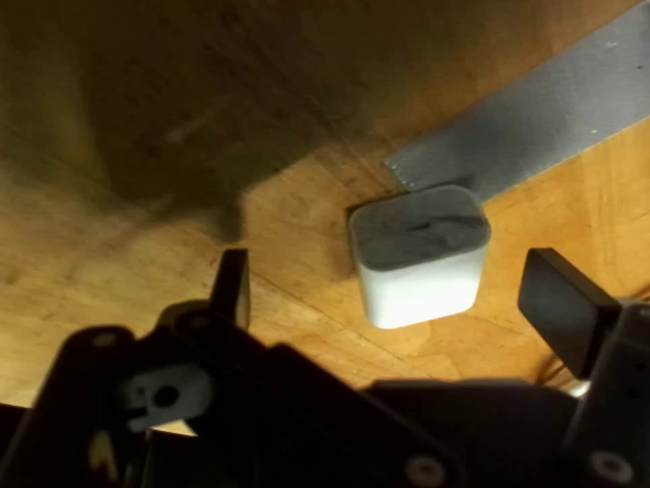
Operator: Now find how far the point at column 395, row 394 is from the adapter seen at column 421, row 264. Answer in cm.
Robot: 6.6 centimeters.
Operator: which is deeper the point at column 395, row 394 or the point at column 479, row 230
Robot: The point at column 479, row 230.
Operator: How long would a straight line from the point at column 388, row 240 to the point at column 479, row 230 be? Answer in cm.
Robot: 2.7 centimeters.
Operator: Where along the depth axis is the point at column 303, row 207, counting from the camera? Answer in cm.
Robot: 15.8 centimeters.
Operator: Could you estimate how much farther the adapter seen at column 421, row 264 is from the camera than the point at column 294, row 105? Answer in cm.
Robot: 2.3 centimeters.
